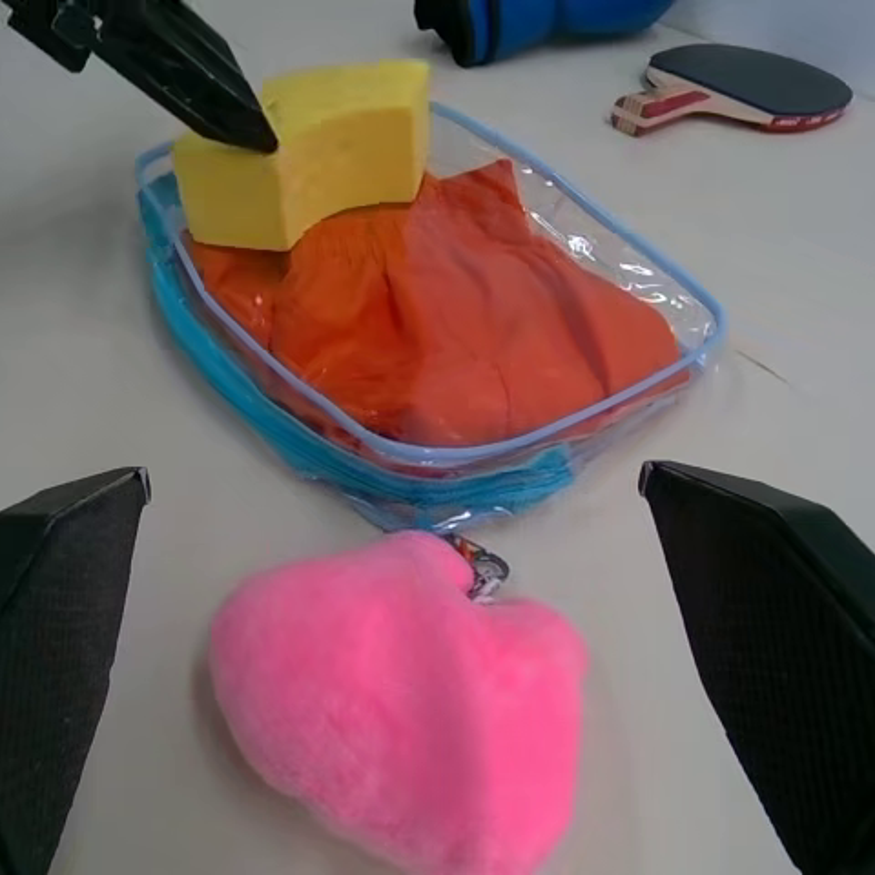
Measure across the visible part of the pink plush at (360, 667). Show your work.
Real size ≈ 9.3 cm
Opposite edges: (237, 590), (571, 801)
Size in pixels = sqrt((571 - 237)^2 + (801 - 590)^2) = 395 px
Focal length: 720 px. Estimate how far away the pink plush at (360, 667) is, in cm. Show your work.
Depth = focal length * real size / size in pixels = 720 * 9.3 / 395 = 17.0 cm
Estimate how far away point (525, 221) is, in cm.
35.8
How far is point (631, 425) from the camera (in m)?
0.285
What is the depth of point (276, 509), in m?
0.252
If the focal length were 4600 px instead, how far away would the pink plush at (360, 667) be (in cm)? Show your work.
Depth = focal length * real size / size in pixels = 4600 * 9.3 / 395 = 108.3 cm
